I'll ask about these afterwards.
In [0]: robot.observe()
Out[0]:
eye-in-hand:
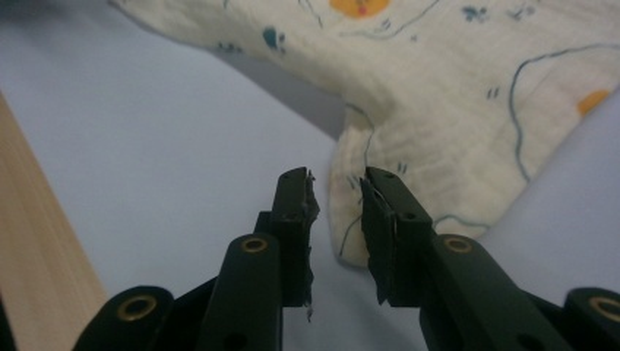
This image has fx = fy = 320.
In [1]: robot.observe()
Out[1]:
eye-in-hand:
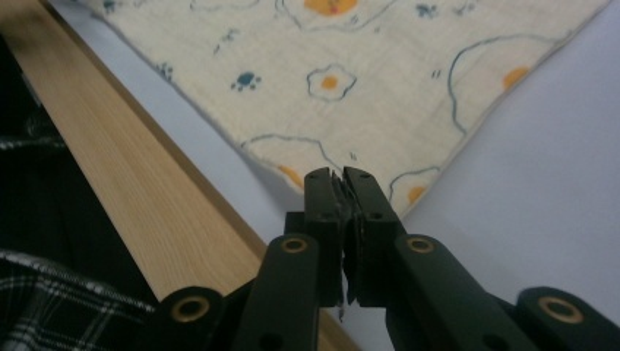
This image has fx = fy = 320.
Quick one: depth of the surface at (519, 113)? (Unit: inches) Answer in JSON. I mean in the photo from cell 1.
{"value_in": 6.3}
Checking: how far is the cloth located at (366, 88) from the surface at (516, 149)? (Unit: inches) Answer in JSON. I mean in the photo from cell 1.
{"value_in": 3.1}
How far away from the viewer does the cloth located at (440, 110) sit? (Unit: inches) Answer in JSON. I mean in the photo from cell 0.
{"value_in": 4.9}
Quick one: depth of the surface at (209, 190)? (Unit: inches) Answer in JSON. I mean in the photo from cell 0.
{"value_in": 5.5}
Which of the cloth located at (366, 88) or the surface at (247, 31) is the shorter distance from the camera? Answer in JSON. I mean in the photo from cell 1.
{"value": "cloth located at (366, 88)"}
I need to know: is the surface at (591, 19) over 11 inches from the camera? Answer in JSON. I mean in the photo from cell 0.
{"value": false}
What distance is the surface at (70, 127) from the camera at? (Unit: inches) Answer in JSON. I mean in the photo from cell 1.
{"value_in": 8.5}
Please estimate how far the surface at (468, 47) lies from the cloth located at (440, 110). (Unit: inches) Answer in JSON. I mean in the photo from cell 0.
{"value_in": 2.1}
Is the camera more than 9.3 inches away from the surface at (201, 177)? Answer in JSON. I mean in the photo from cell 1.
{"value": false}
